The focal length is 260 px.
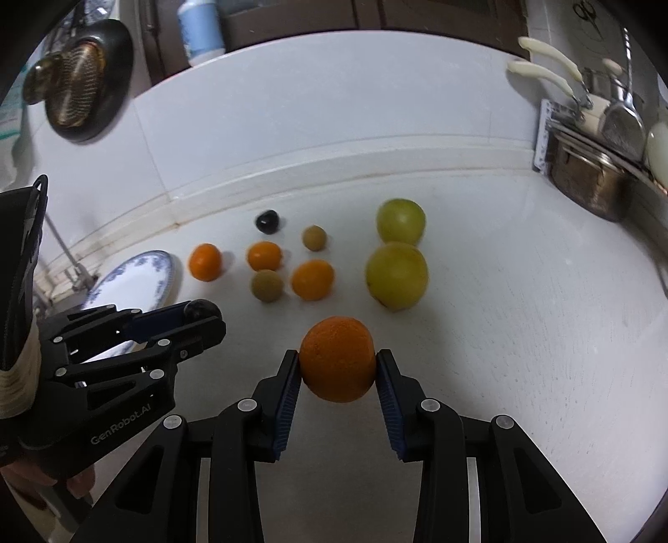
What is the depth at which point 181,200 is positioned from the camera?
0.352m

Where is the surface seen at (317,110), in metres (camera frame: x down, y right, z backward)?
(-0.256, -0.029, -0.309)

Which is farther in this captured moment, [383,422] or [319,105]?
[319,105]

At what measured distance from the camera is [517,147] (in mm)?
364

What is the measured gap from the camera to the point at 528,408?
0.124 m

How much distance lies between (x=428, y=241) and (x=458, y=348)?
128 millimetres

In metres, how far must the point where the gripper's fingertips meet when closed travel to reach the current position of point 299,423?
0.058

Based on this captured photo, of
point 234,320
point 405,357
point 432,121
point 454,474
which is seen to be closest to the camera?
point 454,474

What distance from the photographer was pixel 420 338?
179 millimetres

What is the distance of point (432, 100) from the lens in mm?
308

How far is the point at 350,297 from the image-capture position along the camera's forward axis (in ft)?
0.708

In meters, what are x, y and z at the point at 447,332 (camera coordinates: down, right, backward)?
(0.033, 0.082, -0.178)

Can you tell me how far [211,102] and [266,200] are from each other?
0.184 m

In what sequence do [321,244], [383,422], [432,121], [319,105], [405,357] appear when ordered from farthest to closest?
[432,121] → [319,105] → [321,244] → [405,357] → [383,422]

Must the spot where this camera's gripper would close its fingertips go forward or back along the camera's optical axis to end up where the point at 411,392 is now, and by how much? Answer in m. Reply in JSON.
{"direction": "back", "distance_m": 0.047}

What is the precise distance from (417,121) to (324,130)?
5.89 inches

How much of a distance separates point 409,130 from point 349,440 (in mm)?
416

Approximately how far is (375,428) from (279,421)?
9.2cm

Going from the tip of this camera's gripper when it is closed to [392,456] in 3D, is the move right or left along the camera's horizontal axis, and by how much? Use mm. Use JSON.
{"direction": "right", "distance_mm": 31}

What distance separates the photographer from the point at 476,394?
141 mm

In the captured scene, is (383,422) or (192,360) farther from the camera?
(192,360)

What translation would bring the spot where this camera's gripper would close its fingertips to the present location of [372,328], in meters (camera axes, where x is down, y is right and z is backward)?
(-0.006, 0.025, -0.062)

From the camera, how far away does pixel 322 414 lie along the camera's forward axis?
0.491 feet

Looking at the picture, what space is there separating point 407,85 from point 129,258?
0.536m

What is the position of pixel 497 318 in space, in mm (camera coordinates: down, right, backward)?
(24, 129, -178)

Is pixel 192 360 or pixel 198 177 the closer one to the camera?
pixel 192 360

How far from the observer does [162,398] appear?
3.10 inches
